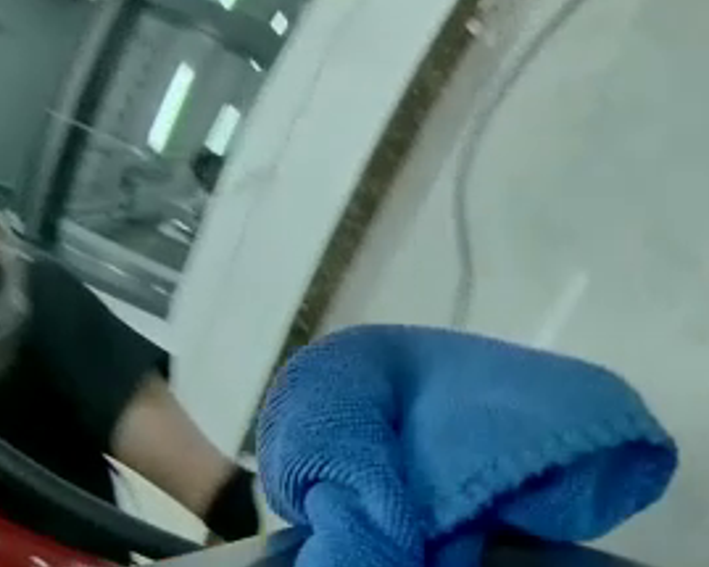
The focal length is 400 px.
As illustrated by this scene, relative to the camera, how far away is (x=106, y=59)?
3.795 feet

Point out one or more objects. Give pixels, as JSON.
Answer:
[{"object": "blue cloth", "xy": [457, 425]}]

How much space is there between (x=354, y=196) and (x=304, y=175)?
133mm

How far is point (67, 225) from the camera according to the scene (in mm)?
1314

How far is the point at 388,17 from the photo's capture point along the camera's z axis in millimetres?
918

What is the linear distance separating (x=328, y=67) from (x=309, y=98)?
0.090 m

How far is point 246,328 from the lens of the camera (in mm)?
1062

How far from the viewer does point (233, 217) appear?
101.2 centimetres

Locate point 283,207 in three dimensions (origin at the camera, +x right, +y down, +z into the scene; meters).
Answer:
(-0.178, -0.191, 1.004)

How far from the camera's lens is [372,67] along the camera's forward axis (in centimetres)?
94.5

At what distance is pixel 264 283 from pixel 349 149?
39.8 cm

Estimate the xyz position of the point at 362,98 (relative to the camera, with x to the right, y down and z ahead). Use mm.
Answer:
(13, -455, 958)

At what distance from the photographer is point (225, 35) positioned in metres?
1.100

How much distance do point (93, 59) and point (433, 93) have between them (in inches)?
42.44

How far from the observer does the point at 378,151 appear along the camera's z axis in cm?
98.3
